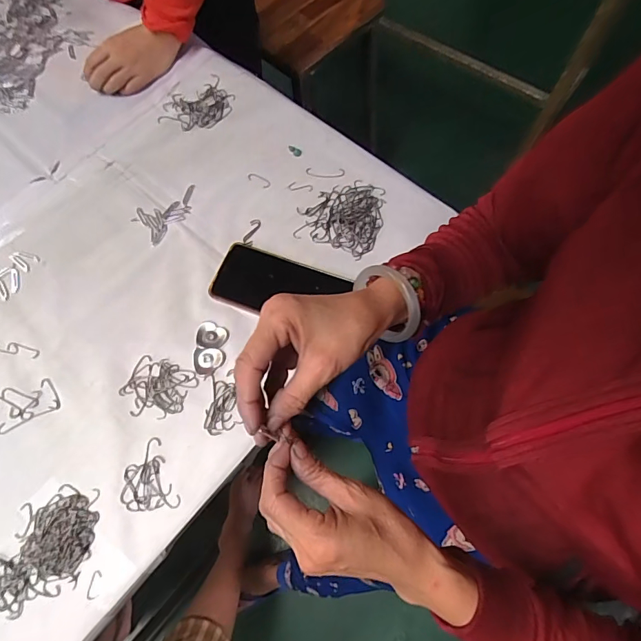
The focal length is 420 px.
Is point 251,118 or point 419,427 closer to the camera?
point 419,427

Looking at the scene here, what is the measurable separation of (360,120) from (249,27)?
0.565 m

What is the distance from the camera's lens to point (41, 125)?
23.57 inches

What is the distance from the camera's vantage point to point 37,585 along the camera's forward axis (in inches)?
16.01

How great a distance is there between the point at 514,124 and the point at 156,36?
1.292m

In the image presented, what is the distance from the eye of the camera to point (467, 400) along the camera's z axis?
40.4cm

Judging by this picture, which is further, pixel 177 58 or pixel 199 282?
pixel 177 58

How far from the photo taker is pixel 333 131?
0.586 meters

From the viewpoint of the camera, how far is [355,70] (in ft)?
3.884

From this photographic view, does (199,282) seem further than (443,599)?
Yes

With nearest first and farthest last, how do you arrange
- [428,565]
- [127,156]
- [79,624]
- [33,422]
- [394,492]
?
[428,565] → [79,624] → [33,422] → [394,492] → [127,156]

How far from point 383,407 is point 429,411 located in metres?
0.073

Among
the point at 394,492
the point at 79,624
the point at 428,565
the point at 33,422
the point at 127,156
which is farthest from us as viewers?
the point at 127,156

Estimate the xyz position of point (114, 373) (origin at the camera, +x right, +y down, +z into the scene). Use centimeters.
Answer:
(-23.5, 6.0, 47.6)

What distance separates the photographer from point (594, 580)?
33.6 centimetres

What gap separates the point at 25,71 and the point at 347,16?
2.038 ft

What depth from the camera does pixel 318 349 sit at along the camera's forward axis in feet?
0.883

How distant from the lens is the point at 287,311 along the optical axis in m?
0.262

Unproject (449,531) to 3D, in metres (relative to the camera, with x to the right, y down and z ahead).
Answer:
(0.147, 0.241, 0.477)

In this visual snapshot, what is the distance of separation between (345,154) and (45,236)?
407 mm

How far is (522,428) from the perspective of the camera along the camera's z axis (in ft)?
0.915

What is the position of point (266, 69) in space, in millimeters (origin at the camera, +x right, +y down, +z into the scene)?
(-115, -532, 887)

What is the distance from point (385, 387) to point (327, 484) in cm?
24.1
